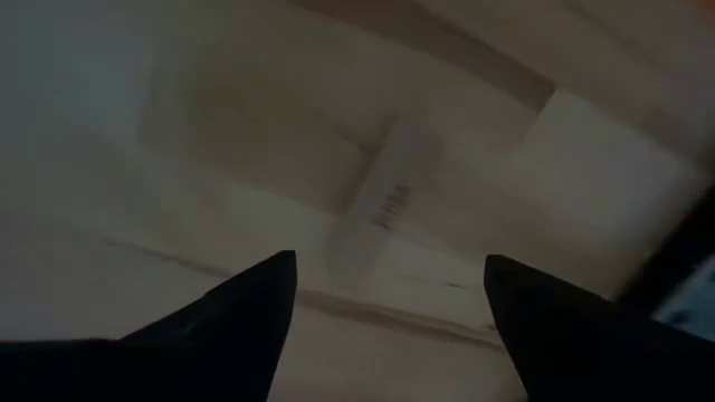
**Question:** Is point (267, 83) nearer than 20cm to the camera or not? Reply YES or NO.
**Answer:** YES

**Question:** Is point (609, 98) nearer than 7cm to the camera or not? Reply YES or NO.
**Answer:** NO

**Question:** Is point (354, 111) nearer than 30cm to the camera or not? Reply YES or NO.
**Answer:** YES

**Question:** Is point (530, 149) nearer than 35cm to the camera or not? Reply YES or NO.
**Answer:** YES

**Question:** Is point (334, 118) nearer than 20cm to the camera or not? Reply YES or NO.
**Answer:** YES

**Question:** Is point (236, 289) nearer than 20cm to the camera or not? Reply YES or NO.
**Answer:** YES

